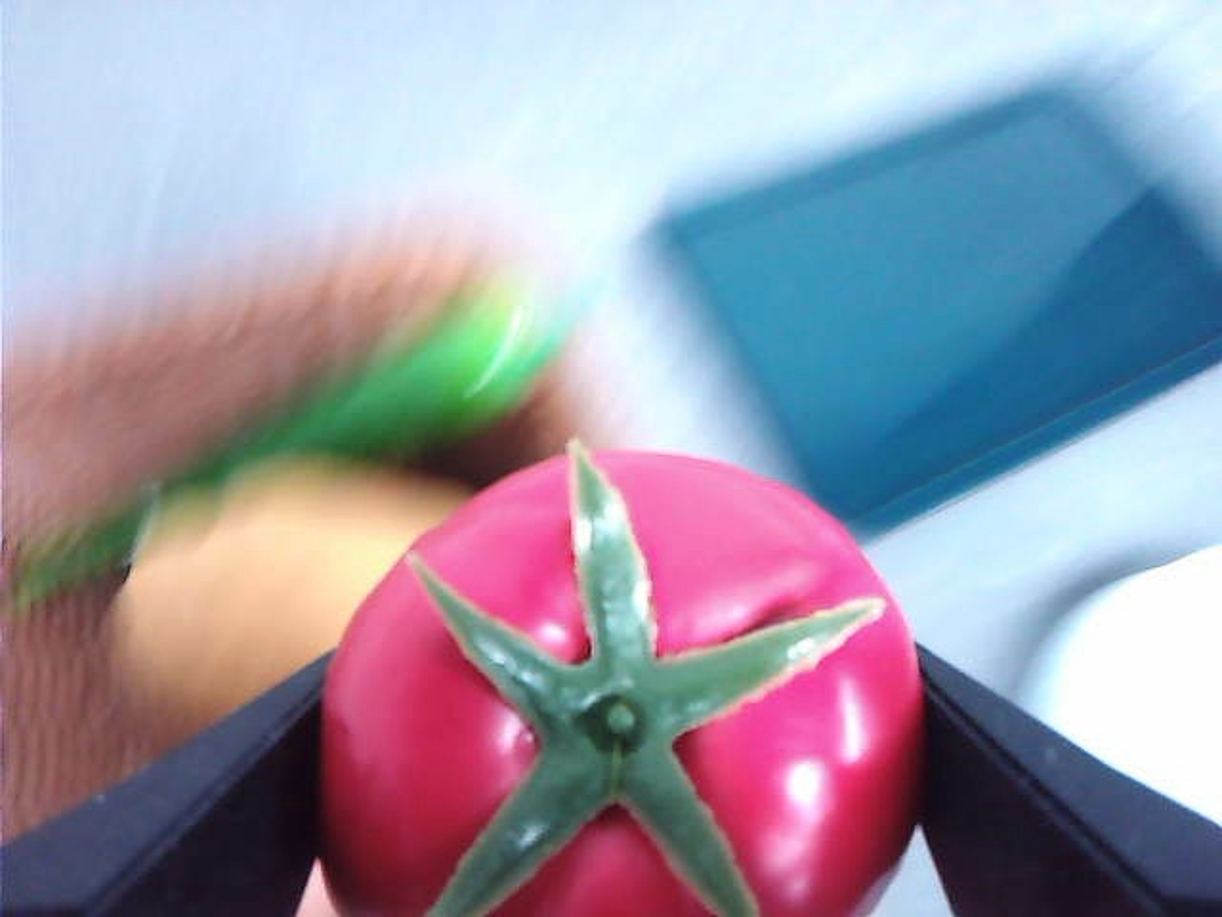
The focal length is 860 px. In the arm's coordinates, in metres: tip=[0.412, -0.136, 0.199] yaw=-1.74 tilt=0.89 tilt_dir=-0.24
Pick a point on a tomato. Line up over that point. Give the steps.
Tomato: pixel (621, 700)
Spot straight below the gripper: (632, 667)
Gap right in the image ≈ -0.003 m
Gap up in the image ≈ -0.011 m
Image right, in the arm's axes = (cos(yaw), sin(yaw)) = (cos(-1.74), sin(-1.74)) = (-0.168, -0.986)
Image up, in the arm's axes = (-sin(yaw), cos(yaw)) = (0.986, -0.168)
Move = gap right × image right + gap up × image up = -0.003 × (-0.168, -0.986) + (-0.011) × (0.986, -0.168) = (-0.010, 0.005) m
Target = tip + move = (0.412, -0.136) + (-0.010, 0.005) = (0.402, -0.131) m
Distance to move = √((-0.010)² + 0.005²) = 0.011 m
Lined up before moving (within 0.02 m)? 0.011 < 0.02, so yes
